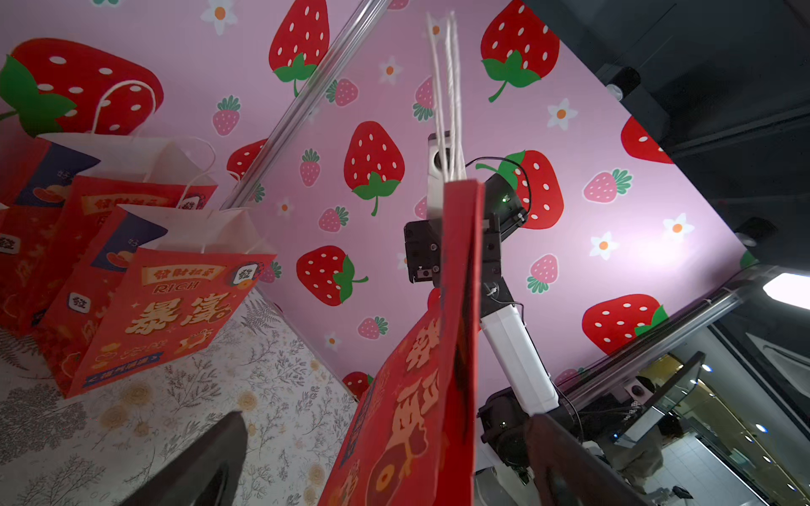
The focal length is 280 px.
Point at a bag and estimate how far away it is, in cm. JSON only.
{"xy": [170, 267], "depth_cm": 36.2}
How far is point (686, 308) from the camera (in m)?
0.620
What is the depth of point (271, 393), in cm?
62.1
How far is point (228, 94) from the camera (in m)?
0.586
